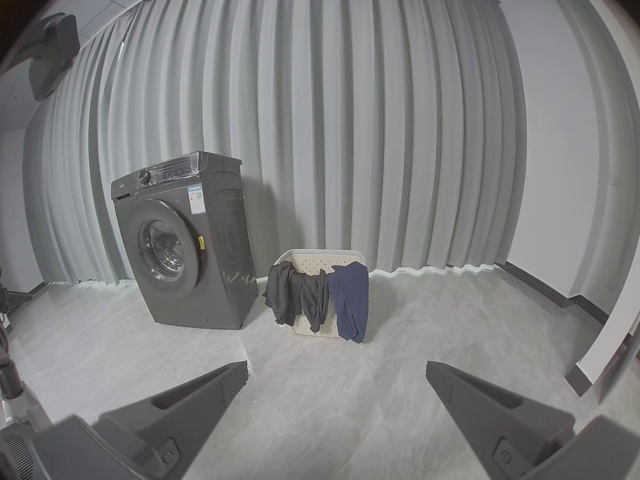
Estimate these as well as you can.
- depth to the cream laundry basket (inches): 38.7
- the navy garment at (348, 284) span across (inches): 5.0
- the grey washing machine depth (inches): 24.1
